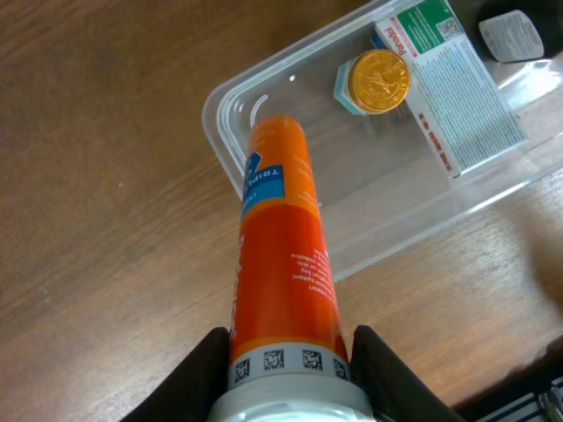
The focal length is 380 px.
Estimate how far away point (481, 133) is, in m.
0.25
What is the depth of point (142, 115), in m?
0.29
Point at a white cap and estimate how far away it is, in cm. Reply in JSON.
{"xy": [283, 397], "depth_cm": 6.8}
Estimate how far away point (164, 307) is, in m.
0.34
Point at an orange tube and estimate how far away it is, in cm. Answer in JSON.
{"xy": [285, 341], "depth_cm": 7.9}
